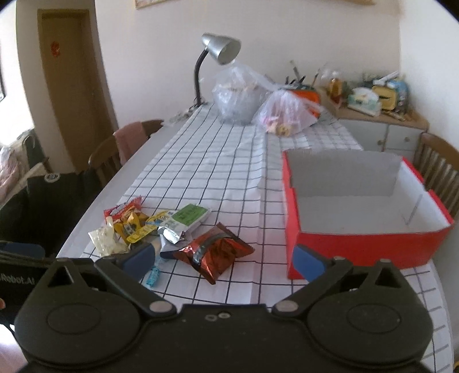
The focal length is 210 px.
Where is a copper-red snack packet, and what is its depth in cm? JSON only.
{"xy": [212, 253], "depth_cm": 29.0}
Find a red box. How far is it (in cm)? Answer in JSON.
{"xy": [364, 207], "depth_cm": 38.2}
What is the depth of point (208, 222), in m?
0.408
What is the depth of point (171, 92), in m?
1.118
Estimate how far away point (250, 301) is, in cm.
27.0
